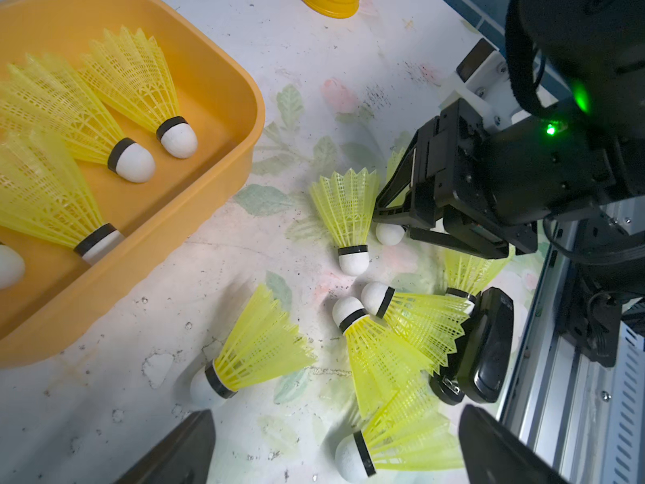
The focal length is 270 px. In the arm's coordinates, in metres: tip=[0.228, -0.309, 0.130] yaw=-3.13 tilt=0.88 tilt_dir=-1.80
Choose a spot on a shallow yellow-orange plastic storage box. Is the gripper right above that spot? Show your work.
Shallow yellow-orange plastic storage box: at (39, 26)
Spot straight below the gripper: (291, 392)
Gap right in the picture ~ -0.181 m
Gap up in the picture ~ 0.206 m
Picture right, in the arm's axes = (cos(yaw), sin(yaw)) = (cos(-3.13), sin(-3.13)) = (-1.000, -0.012)
Picture up, in the arm's axes = (-sin(yaw), cos(yaw)) = (0.012, -1.000)
Move = gap right * picture right + gap up * picture up = -0.181 * (-1.000, -0.012) + 0.206 * (0.012, -1.000) = (0.183, -0.204) m
Goal = tip + move = (0.228, -0.309) + (0.183, -0.204) = (0.411, -0.513) m
Distance to move = sqrt(0.183**2 + (-0.204)**2) = 0.274 m
Lined up (within 0.02 m)? 0.274 >= 0.02, so no
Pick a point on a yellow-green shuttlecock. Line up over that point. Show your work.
Yellow-green shuttlecock: at (265, 350)
Spot straight below the gripper: (291, 392)
Gap right in the picture ~ -0.024 m
Gap up in the picture ~ 0.025 m
Picture right, in the arm's axes = (cos(yaw), sin(yaw)) = (cos(-3.13), sin(-3.13)) = (-1.000, -0.012)
Picture up, in the arm's axes = (-sin(yaw), cos(yaw)) = (0.012, -1.000)
Move = gap right * picture right + gap up * picture up = -0.024 * (-1.000, -0.012) + 0.025 * (0.012, -1.000) = (0.024, -0.025) m
Goal = tip + move = (0.228, -0.309) + (0.024, -0.025) = (0.252, -0.334) m
Distance to move = sqrt(0.024**2 + (-0.025)**2) = 0.035 m
Lined up already (within 0.02 m)? 0.035 >= 0.02, so no
